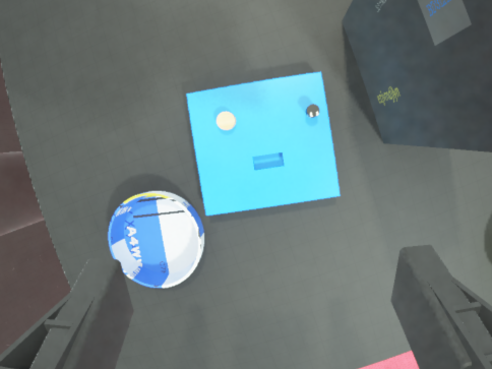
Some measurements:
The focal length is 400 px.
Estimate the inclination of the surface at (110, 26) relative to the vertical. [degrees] about 90 degrees
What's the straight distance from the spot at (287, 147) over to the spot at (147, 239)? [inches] about 4 inches
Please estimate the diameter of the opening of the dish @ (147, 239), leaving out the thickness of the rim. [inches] about 2 inches
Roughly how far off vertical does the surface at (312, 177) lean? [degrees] about 90 degrees
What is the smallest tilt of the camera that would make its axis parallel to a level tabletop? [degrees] about 82 degrees
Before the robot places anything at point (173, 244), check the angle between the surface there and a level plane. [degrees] about 0 degrees
